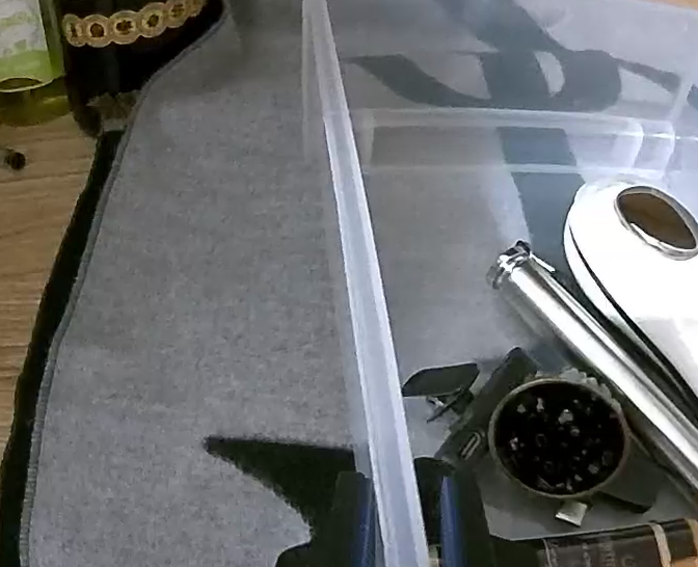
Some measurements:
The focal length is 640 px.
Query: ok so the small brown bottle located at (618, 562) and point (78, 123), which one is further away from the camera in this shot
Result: point (78, 123)
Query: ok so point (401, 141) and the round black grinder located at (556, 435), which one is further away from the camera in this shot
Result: point (401, 141)
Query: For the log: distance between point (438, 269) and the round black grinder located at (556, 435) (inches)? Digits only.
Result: 3.0
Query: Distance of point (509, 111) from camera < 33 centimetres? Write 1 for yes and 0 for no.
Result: 1
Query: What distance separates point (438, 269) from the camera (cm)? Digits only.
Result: 21.2
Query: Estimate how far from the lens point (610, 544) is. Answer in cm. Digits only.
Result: 13.6
